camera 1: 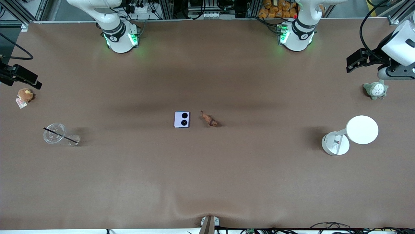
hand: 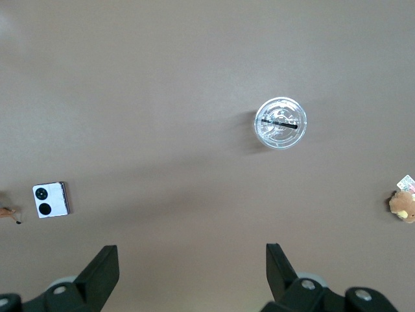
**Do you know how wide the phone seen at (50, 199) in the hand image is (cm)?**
8.2

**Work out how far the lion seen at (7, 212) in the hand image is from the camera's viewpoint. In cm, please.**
64.8

